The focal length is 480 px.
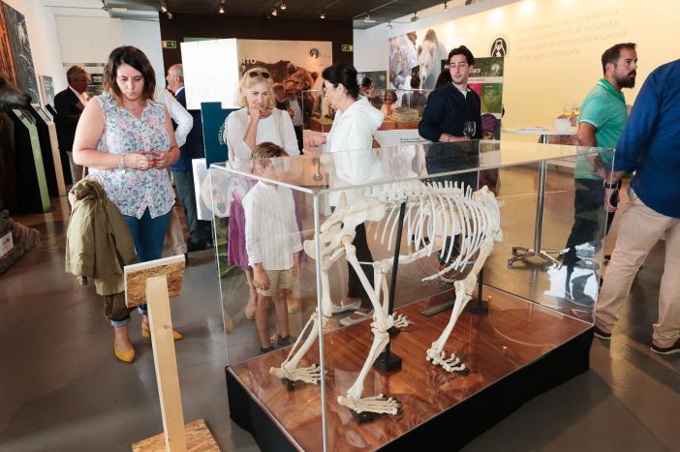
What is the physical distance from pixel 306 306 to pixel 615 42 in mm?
7983

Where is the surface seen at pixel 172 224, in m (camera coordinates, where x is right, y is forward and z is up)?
(-1.22, 3.56, 0.01)

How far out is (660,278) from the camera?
406 centimetres

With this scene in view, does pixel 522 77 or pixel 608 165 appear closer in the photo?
pixel 608 165

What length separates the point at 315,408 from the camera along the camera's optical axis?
1856mm

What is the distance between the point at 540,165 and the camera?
103 inches

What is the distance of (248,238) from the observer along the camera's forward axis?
76.5 inches

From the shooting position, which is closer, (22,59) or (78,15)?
(22,59)

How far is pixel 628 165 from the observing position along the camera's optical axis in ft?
8.98

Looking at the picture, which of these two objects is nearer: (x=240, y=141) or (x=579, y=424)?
(x=579, y=424)

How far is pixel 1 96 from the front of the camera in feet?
15.4

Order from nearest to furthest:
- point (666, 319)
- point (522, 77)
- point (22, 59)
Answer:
point (666, 319), point (22, 59), point (522, 77)

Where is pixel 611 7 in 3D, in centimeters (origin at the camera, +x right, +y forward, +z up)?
(432, 750, 348)

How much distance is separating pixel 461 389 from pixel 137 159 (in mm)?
2014

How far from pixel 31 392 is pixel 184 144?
2.66 metres

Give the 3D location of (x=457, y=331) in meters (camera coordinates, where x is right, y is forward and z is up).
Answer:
(0.67, 2.74, -0.60)

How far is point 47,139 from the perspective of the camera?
7850 mm

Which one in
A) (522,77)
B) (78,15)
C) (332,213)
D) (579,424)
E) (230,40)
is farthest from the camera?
(78,15)

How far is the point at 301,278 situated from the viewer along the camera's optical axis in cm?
181

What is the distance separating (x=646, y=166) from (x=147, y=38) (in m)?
12.7

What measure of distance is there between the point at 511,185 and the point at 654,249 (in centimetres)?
314

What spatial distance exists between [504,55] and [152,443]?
9.65 metres

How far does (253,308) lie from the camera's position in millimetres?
2113
